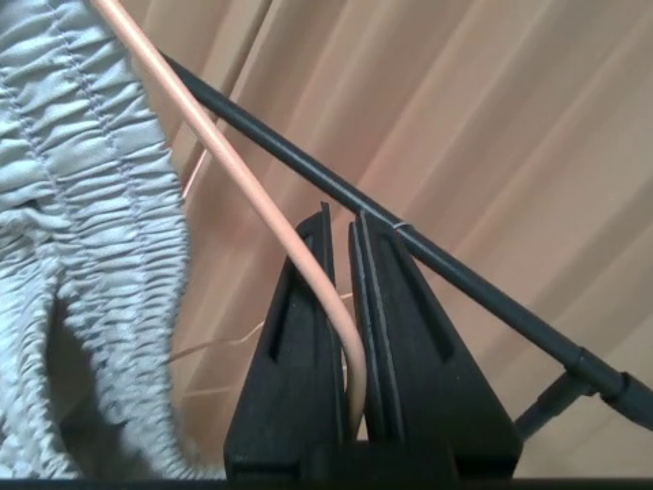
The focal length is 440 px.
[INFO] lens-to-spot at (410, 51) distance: 22 inches
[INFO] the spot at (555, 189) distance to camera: 22 inches
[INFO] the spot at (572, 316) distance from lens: 25 inches
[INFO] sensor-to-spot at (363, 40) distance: 23 inches
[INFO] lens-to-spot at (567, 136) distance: 21 inches
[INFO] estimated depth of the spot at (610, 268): 23 inches
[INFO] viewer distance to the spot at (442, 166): 24 inches
